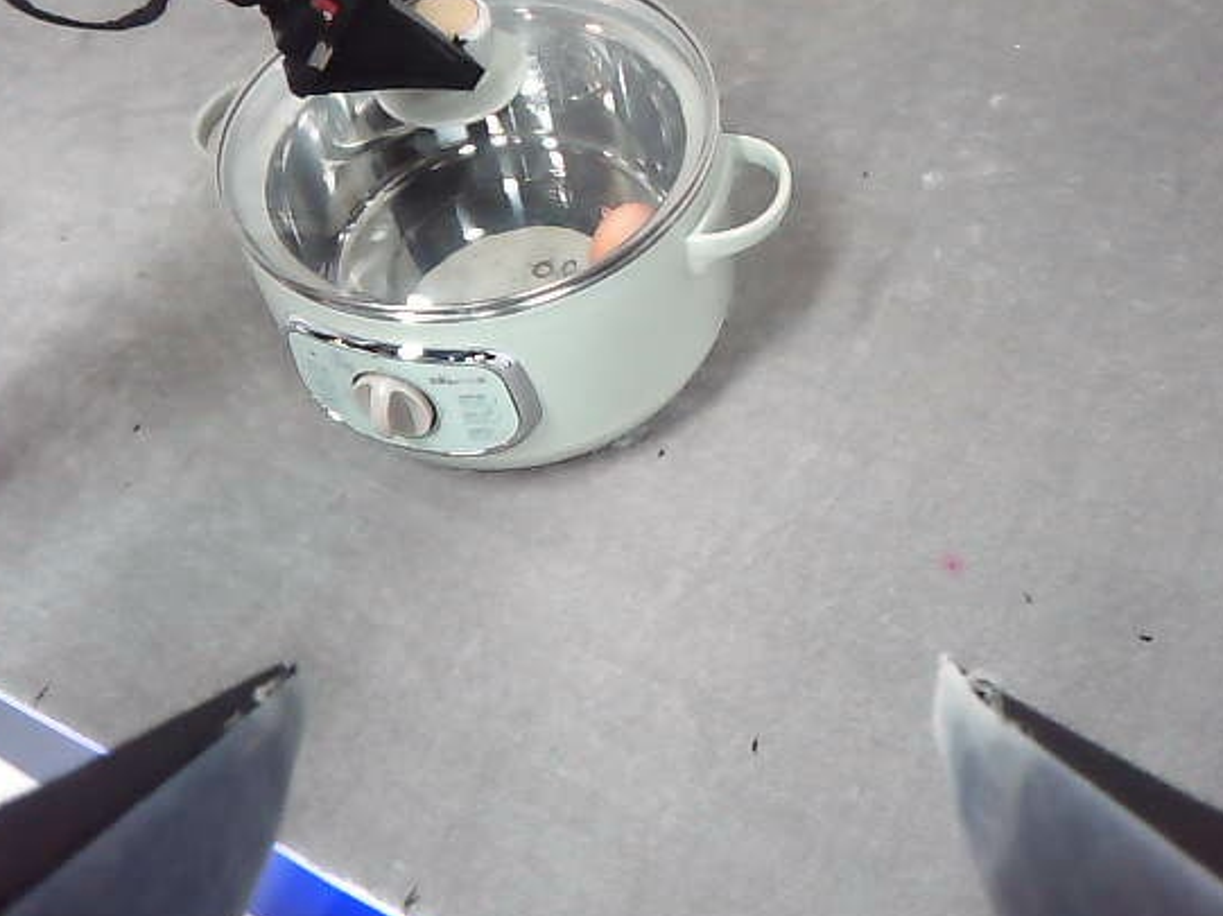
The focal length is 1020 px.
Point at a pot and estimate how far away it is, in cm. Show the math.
Position in the image: (579, 374)
Edge pixels: (285, 336), (718, 105)
Span in pixels = sqrt((718 - 285)^2 + (336 - 105)^2) = 491 px
True span ≈ 22.8 cm
Distance = focal length * true span / span in pixels = 1020 * 22.8 / 491 = 47.4 cm
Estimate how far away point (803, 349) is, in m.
0.56
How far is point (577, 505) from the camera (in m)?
0.53
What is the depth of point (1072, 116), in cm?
63.4
